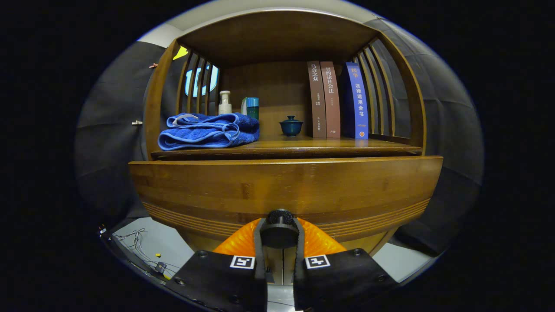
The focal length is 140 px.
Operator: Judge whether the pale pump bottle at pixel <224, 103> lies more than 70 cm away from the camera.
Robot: no
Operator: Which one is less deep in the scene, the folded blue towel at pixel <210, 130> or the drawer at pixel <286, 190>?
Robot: drawer
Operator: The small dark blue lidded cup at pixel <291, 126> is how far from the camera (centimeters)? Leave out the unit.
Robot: 39.8
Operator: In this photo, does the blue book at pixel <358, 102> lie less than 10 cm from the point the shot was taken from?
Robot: no
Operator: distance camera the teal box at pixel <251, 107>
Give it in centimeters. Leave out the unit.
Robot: 37.7
